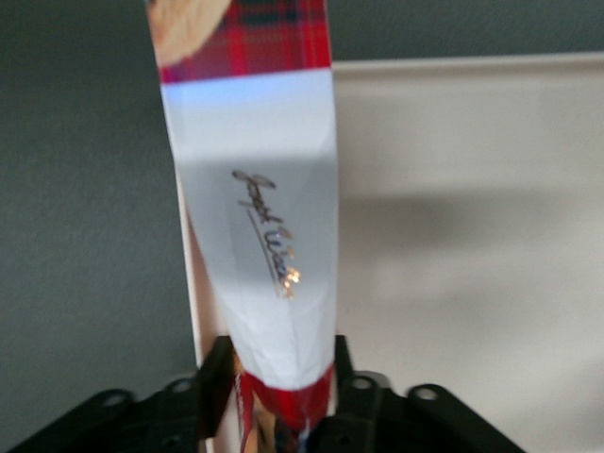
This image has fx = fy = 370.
Give a pixel on the red cookie box, and its distance along the optical axis in centimetres.
x=254, y=188, 8.8 cm
